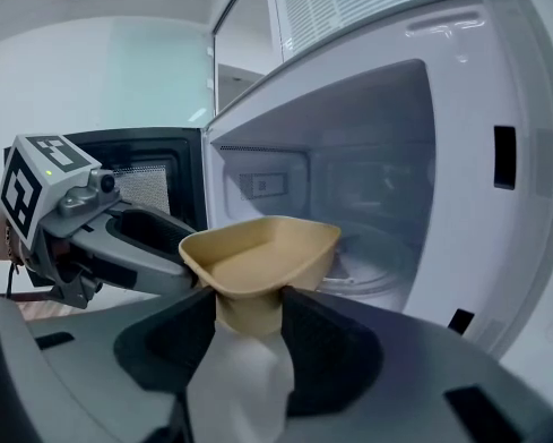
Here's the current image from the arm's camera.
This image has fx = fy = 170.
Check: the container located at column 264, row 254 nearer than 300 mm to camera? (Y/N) Y
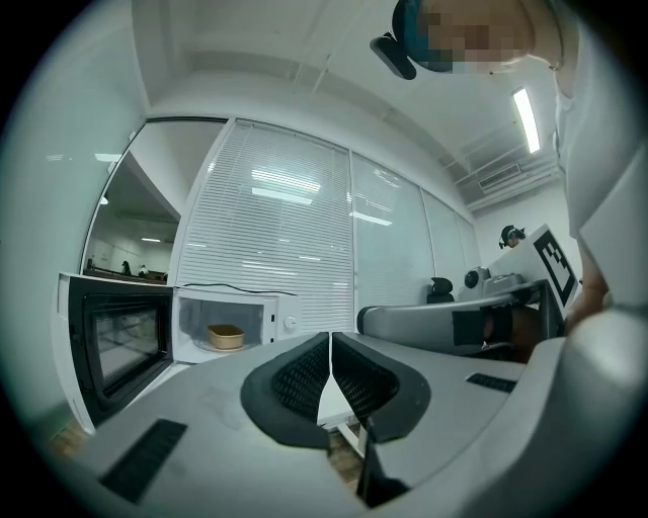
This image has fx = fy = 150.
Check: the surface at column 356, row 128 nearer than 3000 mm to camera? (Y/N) Y
